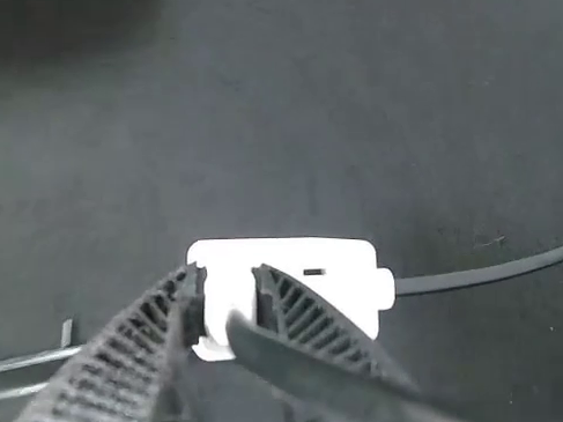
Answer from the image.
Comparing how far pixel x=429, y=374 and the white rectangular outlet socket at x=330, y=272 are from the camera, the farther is pixel x=429, y=374.
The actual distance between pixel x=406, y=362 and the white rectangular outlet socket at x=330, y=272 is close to 10.4 cm.
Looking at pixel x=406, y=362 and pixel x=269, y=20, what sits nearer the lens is pixel x=406, y=362.
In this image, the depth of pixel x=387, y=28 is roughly 29.2 cm.
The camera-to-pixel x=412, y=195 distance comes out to 25.2 cm.
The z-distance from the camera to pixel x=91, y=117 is 28.1 cm.
